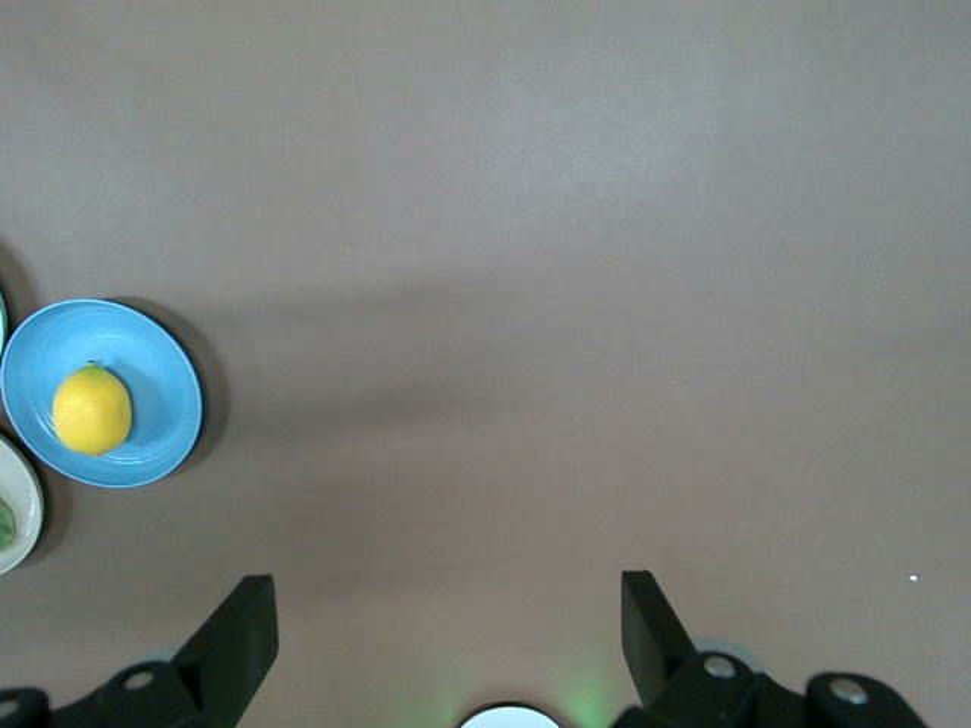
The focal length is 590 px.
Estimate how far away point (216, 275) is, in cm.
57.7
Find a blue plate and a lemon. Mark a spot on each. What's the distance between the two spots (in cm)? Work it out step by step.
Blue plate: at (69, 334), depth ~ 58.0 cm
Lemon: at (93, 405), depth ~ 55.0 cm
Gap across the image ~ 8.2 cm
Depth gap = 58.0 - 55.0 = 3.0 cm
Total distance = sqrt(gap across the image**2 + depth gap**2) = sqrt(8.2**2 + 3.0**2) = 8.7 cm
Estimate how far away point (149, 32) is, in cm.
52.3
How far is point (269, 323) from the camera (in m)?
0.589
